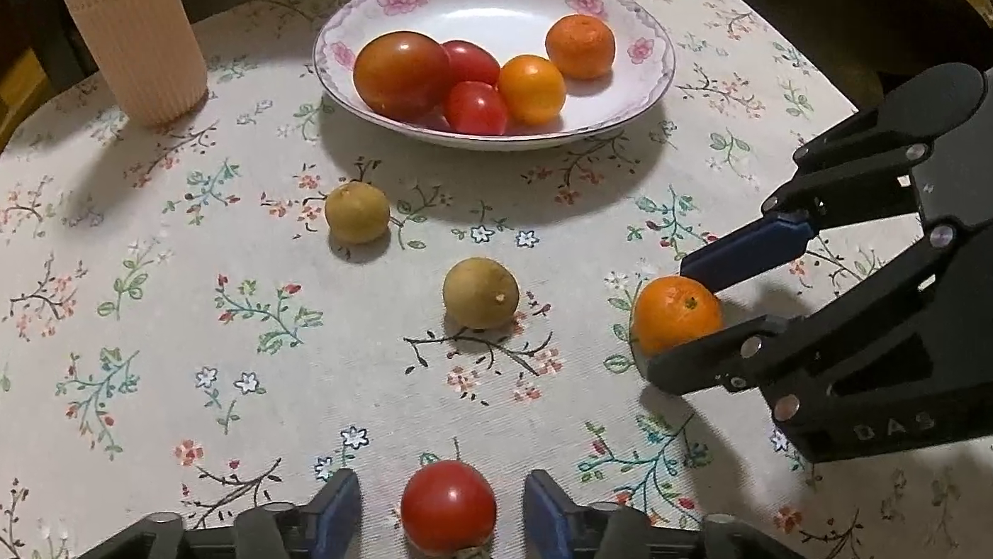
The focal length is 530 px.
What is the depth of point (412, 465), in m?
0.174
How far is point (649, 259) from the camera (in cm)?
20.5
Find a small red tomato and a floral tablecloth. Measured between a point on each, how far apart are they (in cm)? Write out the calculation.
Small red tomato: pixel (448, 507), depth ~ 14.4 cm
Floral tablecloth: pixel (91, 307), depth ~ 20.7 cm
Offset in the image plane ~ 17.9 cm
Depth offset = 20.7 - 14.4 = 6.3 cm
Distance = sqrt(offset in the image plane**2 + depth offset**2) = sqrt(17.9**2 + 6.3**2) = 19.0 cm
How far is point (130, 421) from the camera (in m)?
0.183
